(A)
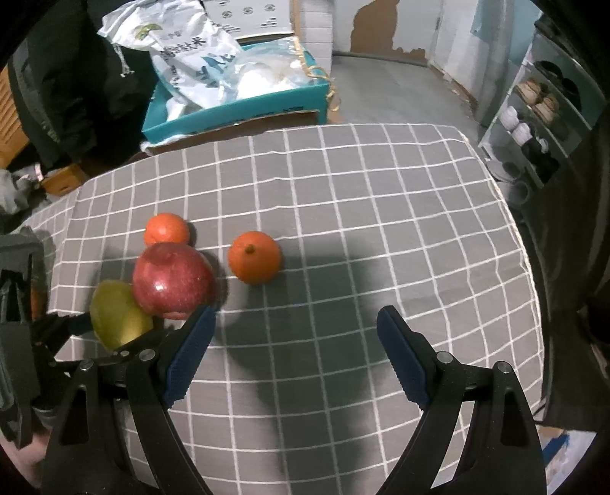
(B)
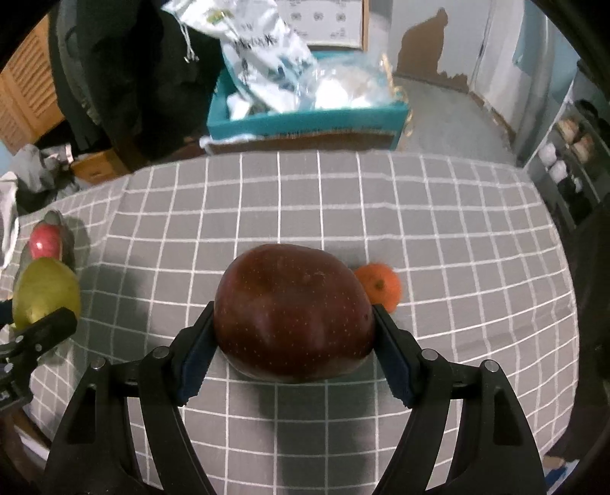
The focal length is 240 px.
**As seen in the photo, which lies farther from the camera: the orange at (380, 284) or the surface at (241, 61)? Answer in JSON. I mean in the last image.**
{"result": "surface at (241, 61)"}

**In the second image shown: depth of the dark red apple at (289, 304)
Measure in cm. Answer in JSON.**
{"result_cm": 7.5}

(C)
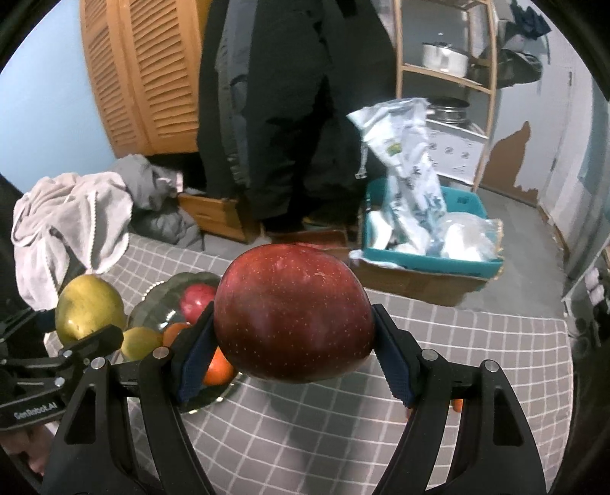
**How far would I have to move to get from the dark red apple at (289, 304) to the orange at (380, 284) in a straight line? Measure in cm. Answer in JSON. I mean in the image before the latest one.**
{"result_cm": 10.6}

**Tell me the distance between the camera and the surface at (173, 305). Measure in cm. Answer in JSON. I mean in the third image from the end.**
{"result_cm": 15.0}

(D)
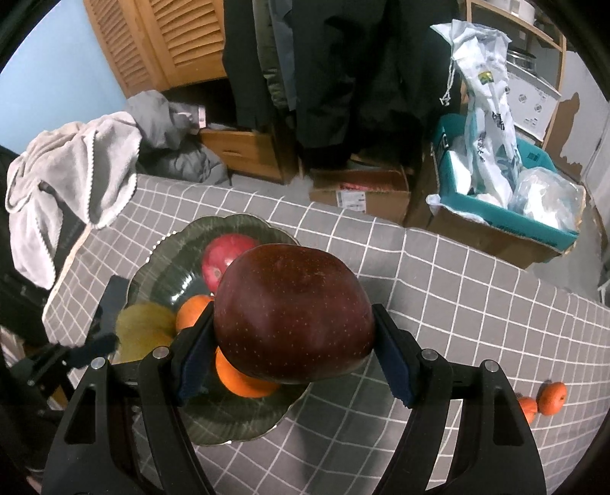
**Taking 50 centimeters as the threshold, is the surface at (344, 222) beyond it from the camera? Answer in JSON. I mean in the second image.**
{"result": false}

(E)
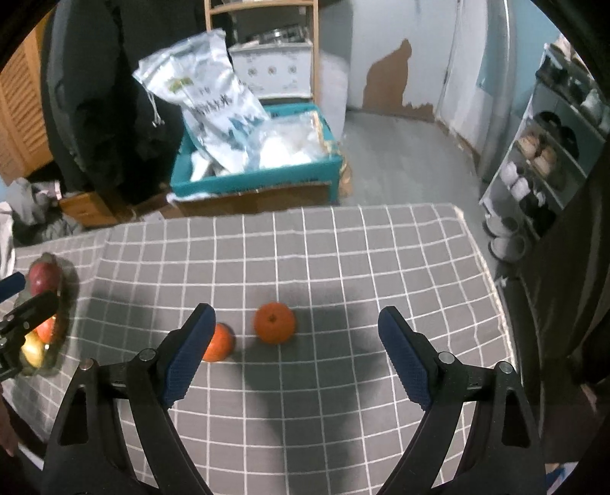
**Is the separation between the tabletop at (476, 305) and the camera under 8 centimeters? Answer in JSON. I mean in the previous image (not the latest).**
{"result": false}

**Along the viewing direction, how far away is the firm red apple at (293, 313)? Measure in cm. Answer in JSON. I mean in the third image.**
{"result_cm": 7.3}

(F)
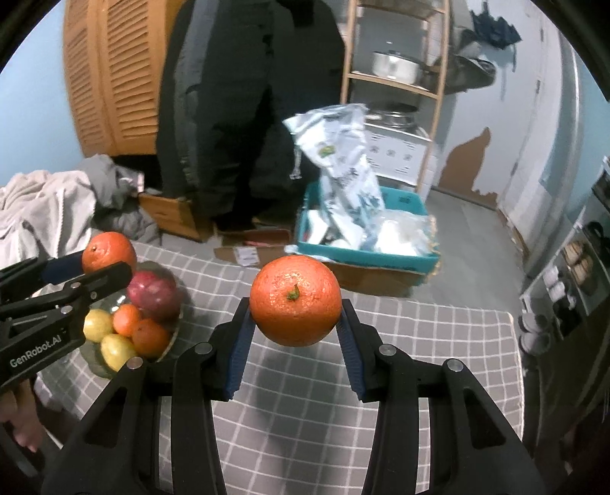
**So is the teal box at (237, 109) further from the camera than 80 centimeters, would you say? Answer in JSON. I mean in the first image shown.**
{"result": false}

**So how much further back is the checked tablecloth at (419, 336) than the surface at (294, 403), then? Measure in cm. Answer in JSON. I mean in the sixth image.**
{"result_cm": 6.4}

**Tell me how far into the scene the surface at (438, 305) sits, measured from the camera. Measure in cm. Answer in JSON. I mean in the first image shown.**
{"result_cm": 18.4}

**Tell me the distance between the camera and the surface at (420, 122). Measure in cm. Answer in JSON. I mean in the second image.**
{"result_cm": 86.0}

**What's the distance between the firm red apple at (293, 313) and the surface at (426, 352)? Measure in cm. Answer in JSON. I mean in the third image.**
{"result_cm": 5.0}

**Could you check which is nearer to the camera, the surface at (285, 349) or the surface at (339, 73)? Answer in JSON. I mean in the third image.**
{"result": "surface at (285, 349)"}

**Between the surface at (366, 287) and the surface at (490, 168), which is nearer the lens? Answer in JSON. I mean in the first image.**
{"result": "surface at (366, 287)"}

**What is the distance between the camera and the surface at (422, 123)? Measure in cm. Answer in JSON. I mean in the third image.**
{"result_cm": 44.2}

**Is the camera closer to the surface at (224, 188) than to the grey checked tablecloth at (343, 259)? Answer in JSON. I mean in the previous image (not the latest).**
{"result": false}

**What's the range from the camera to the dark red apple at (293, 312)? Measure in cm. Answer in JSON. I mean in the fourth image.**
{"result_cm": 7.5}

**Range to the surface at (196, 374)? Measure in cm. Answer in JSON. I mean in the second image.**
{"result_cm": 7.0}

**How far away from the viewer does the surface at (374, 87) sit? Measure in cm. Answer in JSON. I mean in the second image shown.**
{"result_cm": 32.6}

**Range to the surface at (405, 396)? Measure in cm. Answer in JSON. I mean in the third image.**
{"result_cm": 5.8}

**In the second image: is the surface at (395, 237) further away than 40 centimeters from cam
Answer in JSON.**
{"result": false}

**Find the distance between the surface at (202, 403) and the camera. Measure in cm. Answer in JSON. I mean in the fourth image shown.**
{"result_cm": 19.7}

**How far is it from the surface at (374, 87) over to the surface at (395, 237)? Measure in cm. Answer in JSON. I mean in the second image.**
{"result_cm": 29.8}

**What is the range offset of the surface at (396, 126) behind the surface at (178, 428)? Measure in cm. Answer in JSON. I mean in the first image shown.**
{"result_cm": 10.3}

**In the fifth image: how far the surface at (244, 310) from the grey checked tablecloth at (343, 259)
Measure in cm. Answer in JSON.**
{"result_cm": 13.8}

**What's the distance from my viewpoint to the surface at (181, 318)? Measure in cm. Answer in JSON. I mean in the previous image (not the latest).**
{"result_cm": 25.7}

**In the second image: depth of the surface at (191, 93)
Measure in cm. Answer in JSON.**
{"result_cm": 41.7}

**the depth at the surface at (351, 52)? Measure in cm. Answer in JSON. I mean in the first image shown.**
{"result_cm": 107.2}

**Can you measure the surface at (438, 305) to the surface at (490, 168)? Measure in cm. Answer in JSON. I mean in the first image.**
{"result_cm": 89.0}

